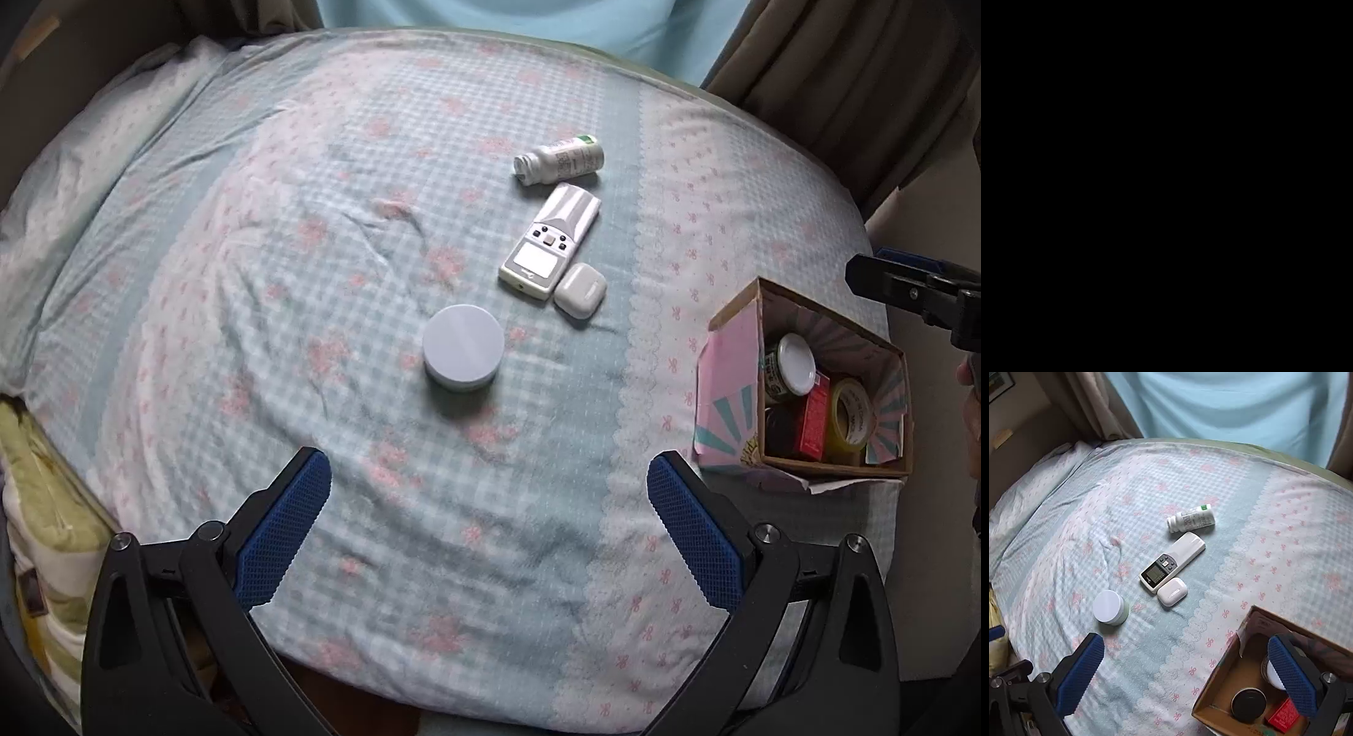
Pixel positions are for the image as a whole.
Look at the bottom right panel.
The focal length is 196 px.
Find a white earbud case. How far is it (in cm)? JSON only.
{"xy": [1171, 596], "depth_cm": 38.0}
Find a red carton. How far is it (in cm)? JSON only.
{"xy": [1283, 715], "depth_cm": 22.1}
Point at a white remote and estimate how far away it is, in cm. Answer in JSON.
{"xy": [1172, 562], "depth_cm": 41.1}
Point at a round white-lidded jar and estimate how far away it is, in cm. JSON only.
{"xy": [1110, 607], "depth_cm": 37.3}
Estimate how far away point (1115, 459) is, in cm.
71.7
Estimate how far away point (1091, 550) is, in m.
0.505
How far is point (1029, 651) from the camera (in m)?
0.406
